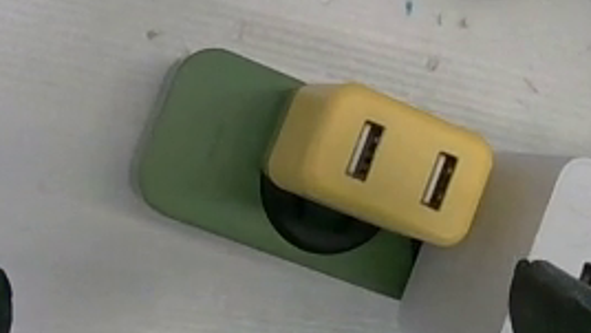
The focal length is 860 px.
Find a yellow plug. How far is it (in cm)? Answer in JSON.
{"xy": [356, 151], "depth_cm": 18.0}
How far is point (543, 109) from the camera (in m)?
0.273
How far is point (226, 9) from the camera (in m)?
0.248
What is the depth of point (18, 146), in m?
0.235
